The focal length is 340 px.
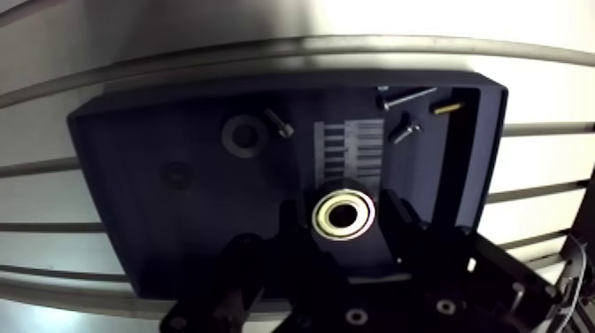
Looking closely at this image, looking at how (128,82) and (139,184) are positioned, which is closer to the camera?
(128,82)

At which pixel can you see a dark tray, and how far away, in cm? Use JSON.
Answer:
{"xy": [150, 133], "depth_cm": 16.8}

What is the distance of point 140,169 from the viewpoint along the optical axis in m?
0.177

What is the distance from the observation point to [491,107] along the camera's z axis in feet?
0.453

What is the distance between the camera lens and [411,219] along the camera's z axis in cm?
14.2

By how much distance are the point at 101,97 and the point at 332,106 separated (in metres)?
0.119

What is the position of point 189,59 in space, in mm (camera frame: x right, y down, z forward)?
(-47, -55, 158)

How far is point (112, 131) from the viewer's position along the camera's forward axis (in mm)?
165

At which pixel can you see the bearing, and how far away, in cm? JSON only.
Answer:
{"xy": [343, 212], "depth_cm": 18.3}

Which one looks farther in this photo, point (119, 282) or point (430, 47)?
point (119, 282)

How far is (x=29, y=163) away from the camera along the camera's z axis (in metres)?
0.187

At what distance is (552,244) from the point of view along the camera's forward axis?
22.6 cm

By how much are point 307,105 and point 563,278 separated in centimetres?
30.4

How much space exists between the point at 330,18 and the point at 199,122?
3.22 inches

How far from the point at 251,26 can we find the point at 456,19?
0.103 m

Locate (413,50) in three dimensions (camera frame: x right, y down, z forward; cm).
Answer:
(6.6, -6.1, 15.8)

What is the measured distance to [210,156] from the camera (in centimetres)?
17.5

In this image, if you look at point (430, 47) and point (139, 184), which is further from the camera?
point (139, 184)

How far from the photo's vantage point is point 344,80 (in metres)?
0.143
